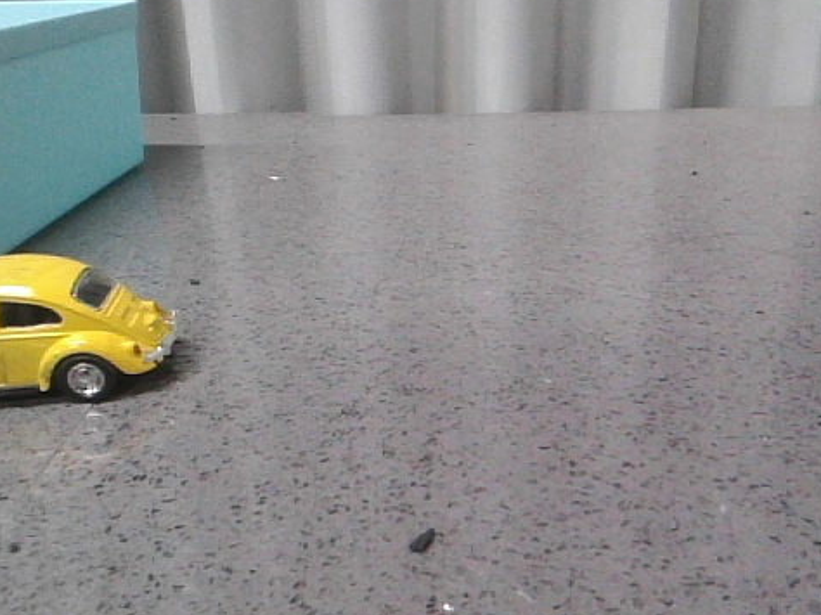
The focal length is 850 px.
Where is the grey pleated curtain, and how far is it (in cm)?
(243, 7), 71.8 cm
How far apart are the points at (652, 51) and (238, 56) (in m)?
0.35
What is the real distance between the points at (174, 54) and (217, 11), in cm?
13.0
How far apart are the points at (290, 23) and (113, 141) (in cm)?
31.2
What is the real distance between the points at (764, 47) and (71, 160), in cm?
56.5
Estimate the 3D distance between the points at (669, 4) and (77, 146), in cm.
47.1
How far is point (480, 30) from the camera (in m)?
0.70
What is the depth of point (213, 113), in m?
0.72
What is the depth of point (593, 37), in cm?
74.5
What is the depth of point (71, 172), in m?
0.46
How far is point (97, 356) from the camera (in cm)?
27.3
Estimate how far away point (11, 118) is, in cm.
40.2
